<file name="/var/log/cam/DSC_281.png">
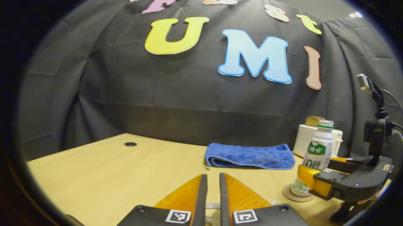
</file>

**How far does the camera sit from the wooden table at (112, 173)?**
About 27.7 centimeters

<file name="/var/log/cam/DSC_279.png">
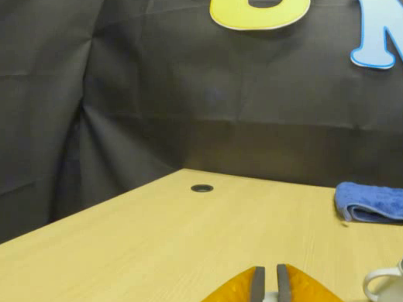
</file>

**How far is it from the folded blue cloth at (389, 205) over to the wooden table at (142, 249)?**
About 50.8 centimeters

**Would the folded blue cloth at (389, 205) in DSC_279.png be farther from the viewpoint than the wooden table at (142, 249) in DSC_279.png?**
Yes

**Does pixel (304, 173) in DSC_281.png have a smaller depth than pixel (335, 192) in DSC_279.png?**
Yes

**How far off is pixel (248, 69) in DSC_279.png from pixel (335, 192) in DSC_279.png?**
About 49.0 centimeters

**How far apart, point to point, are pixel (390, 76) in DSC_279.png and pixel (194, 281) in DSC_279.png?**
About 75.4 centimeters

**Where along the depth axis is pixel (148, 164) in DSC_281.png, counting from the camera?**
About 39.6 centimeters

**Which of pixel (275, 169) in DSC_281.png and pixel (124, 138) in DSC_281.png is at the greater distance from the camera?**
Pixel (124, 138) in DSC_281.png

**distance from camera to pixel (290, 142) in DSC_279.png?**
About 71.7 centimeters

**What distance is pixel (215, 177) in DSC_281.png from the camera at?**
About 35.5 centimeters

